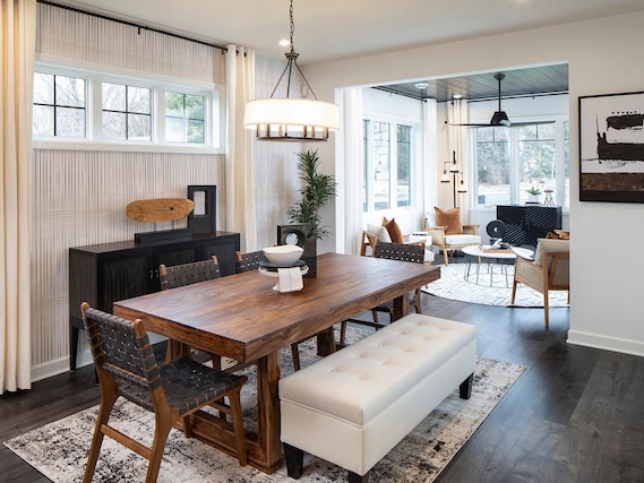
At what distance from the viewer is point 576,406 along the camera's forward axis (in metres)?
3.20

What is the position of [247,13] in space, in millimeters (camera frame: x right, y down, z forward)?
(-583, -1784, 3992)

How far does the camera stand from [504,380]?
11.8 feet

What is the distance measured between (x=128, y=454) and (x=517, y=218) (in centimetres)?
755

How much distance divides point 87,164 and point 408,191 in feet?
20.2

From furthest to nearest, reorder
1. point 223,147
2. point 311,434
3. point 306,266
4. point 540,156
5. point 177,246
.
1. point 540,156
2. point 223,147
3. point 177,246
4. point 306,266
5. point 311,434

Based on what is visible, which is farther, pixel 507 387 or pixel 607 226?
pixel 607 226

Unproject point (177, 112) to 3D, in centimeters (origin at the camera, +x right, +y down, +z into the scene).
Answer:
(-134, -119, 473)

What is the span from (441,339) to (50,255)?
2.83m

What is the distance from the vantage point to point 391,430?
2368 millimetres

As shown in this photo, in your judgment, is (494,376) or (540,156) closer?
(494,376)

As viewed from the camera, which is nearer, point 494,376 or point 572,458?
point 572,458

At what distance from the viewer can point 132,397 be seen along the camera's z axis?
2.26 m

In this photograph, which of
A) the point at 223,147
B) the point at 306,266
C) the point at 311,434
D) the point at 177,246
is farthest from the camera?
the point at 223,147

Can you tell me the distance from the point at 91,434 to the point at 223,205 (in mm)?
2644

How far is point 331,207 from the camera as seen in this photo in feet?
19.5

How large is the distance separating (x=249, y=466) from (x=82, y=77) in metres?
3.20

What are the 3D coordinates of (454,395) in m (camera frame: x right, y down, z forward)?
(0.87, 1.01, 3.37)

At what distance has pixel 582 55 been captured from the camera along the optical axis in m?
4.22

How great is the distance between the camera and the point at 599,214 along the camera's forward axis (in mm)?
4252

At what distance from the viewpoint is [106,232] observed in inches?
161

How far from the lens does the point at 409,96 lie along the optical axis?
8644mm

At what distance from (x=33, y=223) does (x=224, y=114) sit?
2.07 m
